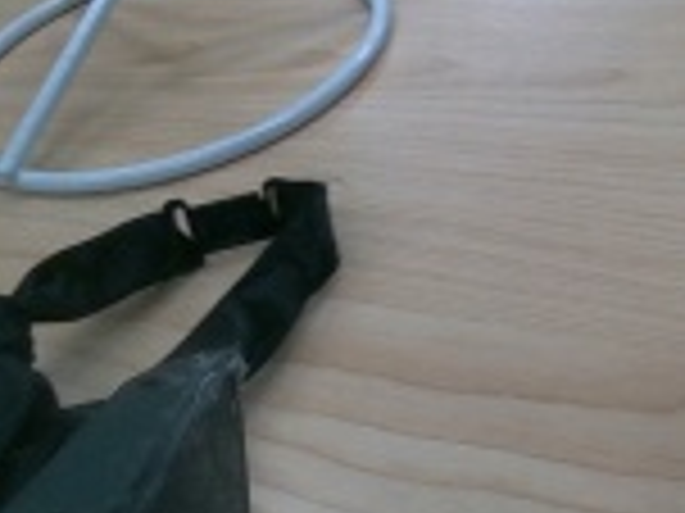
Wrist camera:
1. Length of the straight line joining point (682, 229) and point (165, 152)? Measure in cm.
roughly 14.0 cm
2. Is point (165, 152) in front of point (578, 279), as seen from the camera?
nope
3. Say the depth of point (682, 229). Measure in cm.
roughly 20.3 cm
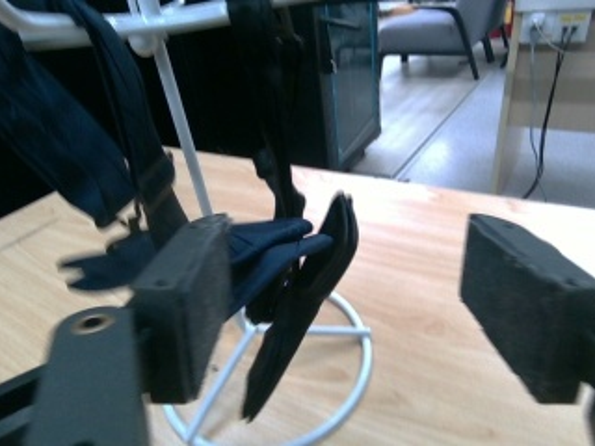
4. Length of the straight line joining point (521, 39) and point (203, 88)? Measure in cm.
roughly 103.2 cm
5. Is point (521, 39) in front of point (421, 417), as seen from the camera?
nope
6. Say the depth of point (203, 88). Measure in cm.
roughly 144.5 cm
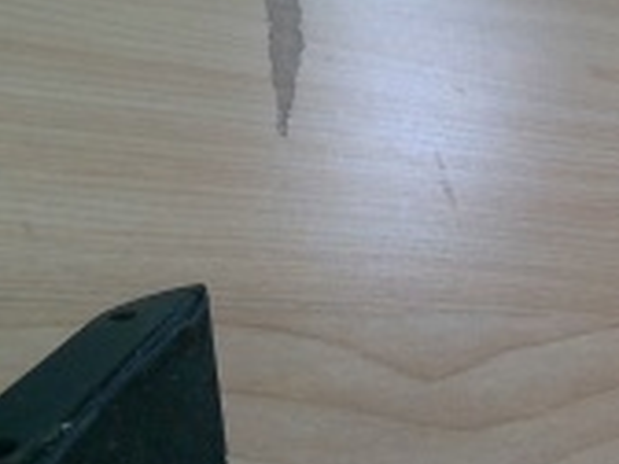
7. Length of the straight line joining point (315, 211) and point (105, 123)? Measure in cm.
roughly 4.6 cm
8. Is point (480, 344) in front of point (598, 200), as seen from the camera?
yep
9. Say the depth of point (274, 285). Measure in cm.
roughly 15.0 cm
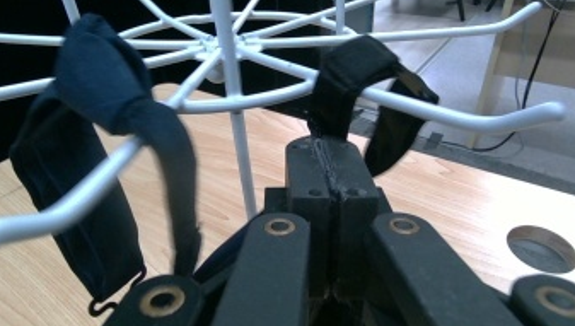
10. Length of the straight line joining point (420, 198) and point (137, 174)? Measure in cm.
roughly 29.8 cm
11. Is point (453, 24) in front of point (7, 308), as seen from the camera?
nope
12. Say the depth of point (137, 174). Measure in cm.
roughly 40.9 cm
